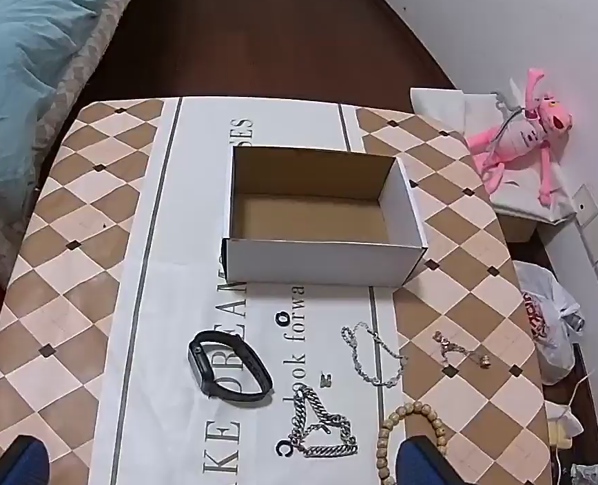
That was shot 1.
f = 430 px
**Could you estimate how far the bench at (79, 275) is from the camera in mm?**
383 millimetres

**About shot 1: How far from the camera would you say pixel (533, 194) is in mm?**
957 millimetres

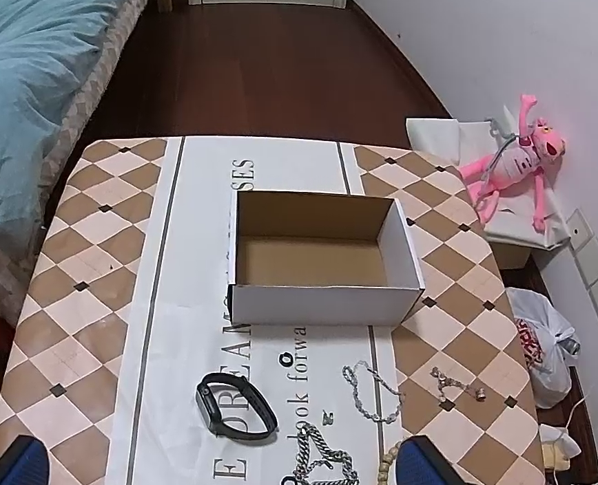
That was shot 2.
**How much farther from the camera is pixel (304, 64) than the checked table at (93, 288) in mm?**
1342 millimetres

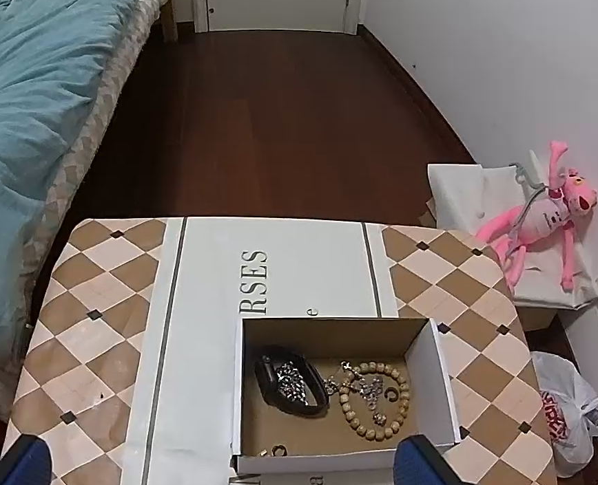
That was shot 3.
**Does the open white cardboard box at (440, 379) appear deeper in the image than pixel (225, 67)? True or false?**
false

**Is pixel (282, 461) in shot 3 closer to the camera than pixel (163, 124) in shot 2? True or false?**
true

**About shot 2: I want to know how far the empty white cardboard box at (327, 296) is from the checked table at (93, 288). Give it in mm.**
248 millimetres

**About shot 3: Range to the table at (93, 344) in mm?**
388 millimetres

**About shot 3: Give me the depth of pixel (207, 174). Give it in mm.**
1302 millimetres

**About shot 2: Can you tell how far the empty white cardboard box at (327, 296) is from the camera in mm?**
381 millimetres

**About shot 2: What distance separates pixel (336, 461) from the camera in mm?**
337 millimetres

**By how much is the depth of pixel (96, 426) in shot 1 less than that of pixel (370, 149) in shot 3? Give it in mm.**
1187 millimetres

